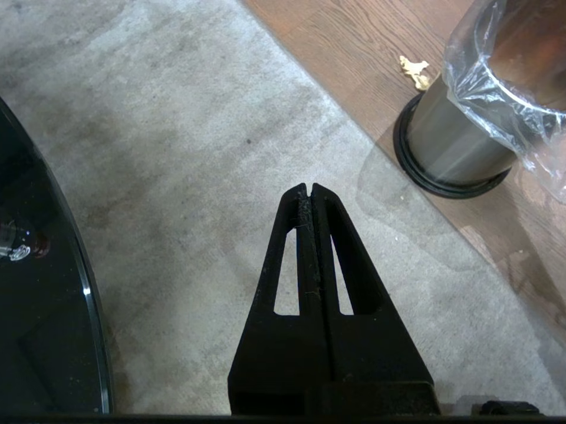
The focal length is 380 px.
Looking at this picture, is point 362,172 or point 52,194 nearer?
point 52,194

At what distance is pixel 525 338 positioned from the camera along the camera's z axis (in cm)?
67.5

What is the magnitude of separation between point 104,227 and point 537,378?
2.709 ft

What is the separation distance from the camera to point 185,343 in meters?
0.671

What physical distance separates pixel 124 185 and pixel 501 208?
73.1cm

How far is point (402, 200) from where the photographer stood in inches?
29.16

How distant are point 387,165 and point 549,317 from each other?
0.396 meters

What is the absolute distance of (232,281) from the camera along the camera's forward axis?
0.701 metres

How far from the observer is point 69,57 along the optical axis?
0.830 m

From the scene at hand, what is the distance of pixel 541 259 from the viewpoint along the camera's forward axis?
712 millimetres

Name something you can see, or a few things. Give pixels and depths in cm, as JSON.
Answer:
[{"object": "trash bin", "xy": [458, 141], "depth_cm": 60.9}, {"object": "grey rug", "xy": [205, 148], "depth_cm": 77.2}]

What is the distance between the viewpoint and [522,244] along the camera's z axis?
0.719 metres

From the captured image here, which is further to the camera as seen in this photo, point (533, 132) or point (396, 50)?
point (396, 50)

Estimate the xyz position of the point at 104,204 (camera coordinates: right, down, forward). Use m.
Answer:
(-0.348, -0.014, 0.741)

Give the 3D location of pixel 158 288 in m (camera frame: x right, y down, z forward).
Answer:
(-0.228, 0.141, 0.697)

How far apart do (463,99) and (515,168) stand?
387mm

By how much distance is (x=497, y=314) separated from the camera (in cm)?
68.6

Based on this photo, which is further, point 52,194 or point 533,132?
point 533,132
